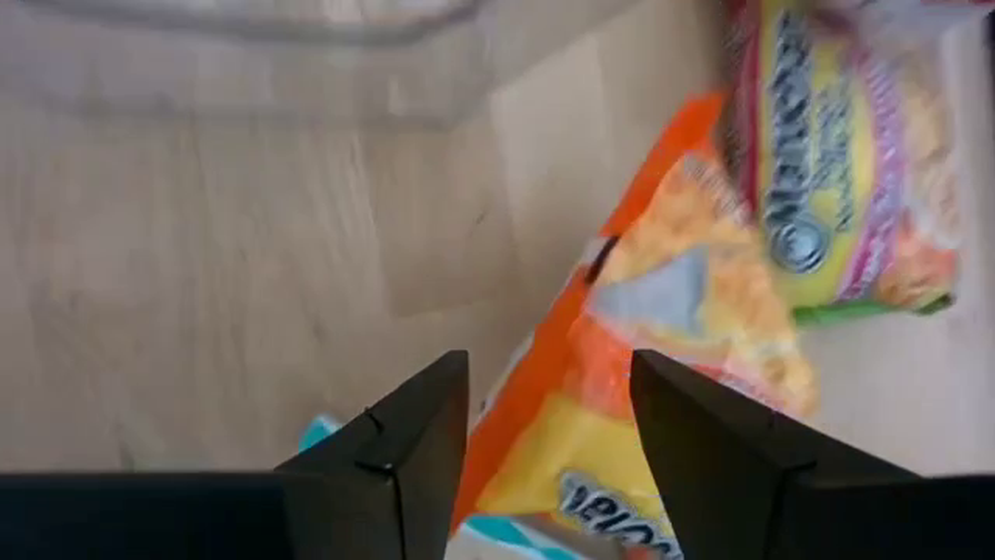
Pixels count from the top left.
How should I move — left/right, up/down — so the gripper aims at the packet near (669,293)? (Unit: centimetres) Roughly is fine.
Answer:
Right: 3 cm, then up: 1 cm.
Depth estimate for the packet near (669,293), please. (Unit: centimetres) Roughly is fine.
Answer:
Approx. 13 cm.
